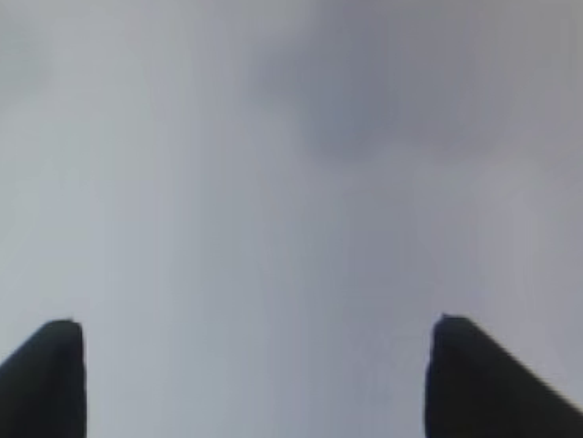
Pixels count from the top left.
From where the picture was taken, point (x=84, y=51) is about 26 centimetres away.
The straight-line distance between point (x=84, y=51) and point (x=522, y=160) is 16 centimetres.
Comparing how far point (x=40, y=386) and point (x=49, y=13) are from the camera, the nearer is point (x=40, y=386).
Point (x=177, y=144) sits 27 centimetres from the camera.
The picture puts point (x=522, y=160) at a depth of 29 centimetres.
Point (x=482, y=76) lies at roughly 29 centimetres from the camera.
